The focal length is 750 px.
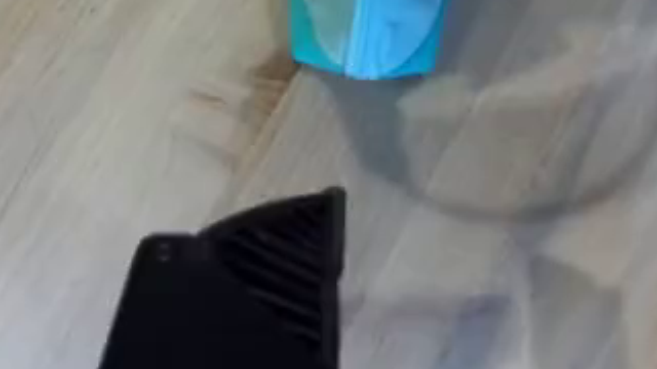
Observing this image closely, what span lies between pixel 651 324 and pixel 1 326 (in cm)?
32.6

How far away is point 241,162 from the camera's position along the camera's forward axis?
39.7 cm

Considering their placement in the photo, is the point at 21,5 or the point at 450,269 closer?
the point at 450,269

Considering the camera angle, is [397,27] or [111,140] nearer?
[397,27]

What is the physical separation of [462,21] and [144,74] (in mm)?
178

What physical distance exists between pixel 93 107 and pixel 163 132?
0.133ft

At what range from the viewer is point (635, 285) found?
380 millimetres

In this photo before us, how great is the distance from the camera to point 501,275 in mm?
382

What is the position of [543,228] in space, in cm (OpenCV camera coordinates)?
(11.1, 2.3, 38.7)

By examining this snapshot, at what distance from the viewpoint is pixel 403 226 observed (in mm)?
388

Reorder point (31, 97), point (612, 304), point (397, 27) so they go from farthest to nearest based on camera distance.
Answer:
point (31, 97), point (612, 304), point (397, 27)

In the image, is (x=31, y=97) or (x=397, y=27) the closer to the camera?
(x=397, y=27)

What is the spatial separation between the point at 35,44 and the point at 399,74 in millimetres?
200

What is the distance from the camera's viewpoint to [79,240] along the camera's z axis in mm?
390

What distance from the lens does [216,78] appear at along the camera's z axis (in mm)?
406

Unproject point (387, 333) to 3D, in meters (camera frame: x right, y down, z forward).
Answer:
(0.030, 0.074, 0.378)

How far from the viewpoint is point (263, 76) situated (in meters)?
0.41

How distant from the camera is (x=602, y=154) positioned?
15.50 inches

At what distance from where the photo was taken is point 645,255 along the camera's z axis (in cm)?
38.3

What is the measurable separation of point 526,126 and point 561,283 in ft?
0.28

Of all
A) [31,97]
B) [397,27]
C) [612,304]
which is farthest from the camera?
[31,97]

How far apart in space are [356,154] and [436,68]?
0.07 m

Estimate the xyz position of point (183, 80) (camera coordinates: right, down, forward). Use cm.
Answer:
(-7.9, -5.7, 40.6)
